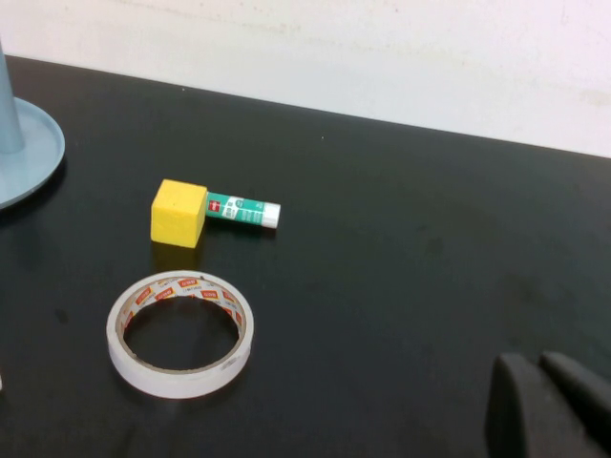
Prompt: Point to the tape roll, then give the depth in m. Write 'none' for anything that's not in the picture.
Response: (180,333), 0.389m

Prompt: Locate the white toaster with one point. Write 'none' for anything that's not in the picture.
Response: none

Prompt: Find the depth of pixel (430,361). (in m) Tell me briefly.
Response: I'd say 0.409m.

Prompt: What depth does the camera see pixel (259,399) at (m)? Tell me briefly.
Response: Around 0.361m.

